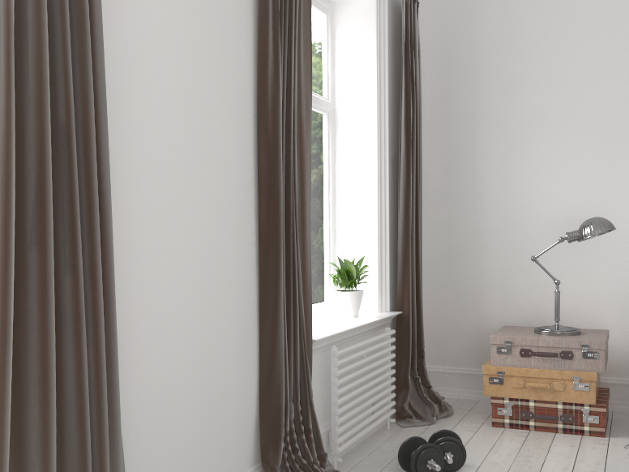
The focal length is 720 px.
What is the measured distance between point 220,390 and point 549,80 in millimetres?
3282

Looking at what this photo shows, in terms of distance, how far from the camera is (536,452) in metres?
3.73

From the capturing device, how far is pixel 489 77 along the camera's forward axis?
4968mm

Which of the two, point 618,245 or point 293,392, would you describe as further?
point 618,245

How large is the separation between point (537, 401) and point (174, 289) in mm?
2592

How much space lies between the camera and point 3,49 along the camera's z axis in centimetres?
162

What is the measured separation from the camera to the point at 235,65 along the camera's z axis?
111 inches

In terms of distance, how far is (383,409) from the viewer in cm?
407

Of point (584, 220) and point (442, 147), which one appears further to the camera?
point (442, 147)

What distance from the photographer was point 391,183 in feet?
15.0

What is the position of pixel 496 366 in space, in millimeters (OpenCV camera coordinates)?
(1084, 780, 4240)

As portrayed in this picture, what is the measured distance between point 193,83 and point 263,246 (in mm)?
728

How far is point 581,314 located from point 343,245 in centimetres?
166

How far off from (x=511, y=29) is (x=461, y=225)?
1367 millimetres

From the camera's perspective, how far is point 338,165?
14.9ft

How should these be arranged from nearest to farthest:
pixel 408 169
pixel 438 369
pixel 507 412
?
pixel 507 412 → pixel 408 169 → pixel 438 369

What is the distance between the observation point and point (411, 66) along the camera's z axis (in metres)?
4.61

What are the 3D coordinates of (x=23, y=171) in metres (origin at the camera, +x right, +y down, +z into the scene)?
(-0.68, -0.15, 1.70)

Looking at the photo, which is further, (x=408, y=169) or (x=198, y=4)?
(x=408, y=169)

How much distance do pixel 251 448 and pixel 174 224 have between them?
1035mm

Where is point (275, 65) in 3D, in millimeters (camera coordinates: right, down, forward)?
(-156, -693, 2955)

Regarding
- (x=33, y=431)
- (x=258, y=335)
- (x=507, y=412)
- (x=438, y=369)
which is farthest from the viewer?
(x=438, y=369)

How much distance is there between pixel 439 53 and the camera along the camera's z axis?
5.12m
